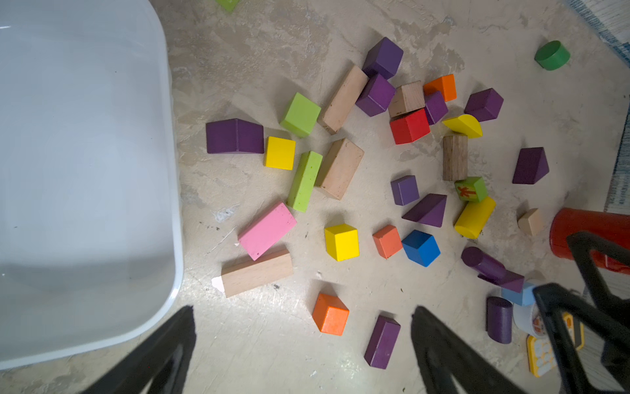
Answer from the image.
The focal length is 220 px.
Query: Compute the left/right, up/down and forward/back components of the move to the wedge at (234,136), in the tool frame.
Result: 2.6 in left, 1.5 in up, 5.6 in forward
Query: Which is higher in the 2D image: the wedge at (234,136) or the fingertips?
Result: the wedge at (234,136)
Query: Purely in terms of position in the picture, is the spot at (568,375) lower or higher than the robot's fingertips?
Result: lower
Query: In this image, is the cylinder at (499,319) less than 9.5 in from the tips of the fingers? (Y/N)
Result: N
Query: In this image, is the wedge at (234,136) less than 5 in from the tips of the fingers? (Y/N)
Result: N
